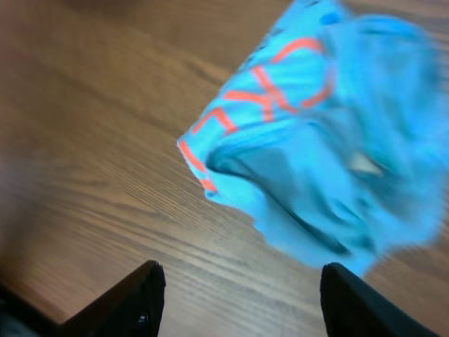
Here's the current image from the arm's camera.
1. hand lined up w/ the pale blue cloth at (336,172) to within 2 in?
No.
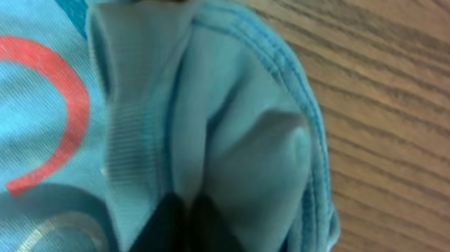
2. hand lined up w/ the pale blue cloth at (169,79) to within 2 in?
Yes.
